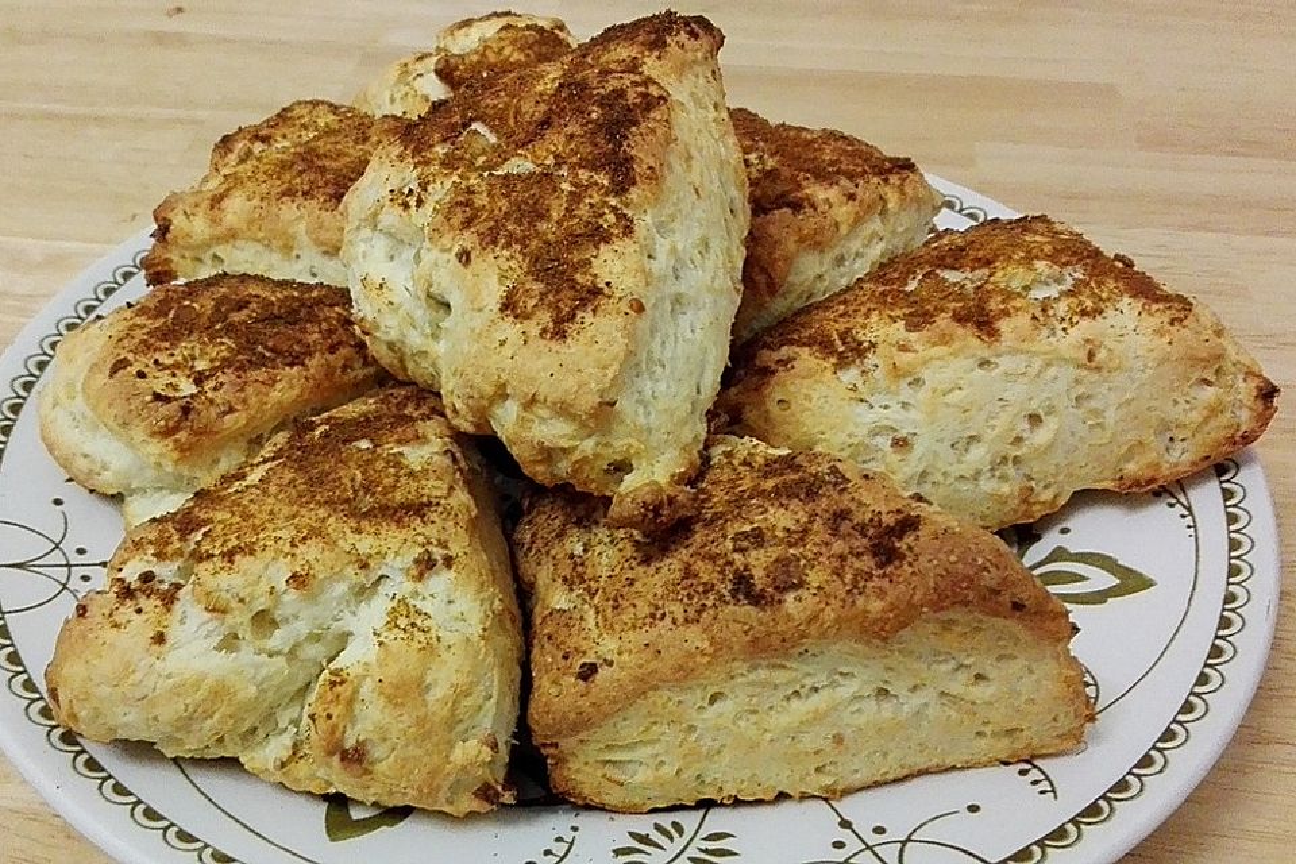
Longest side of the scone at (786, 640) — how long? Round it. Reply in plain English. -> I'd put the scone at (786, 640) at 10 cm.
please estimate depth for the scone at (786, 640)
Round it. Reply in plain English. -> Maybe 34 cm.
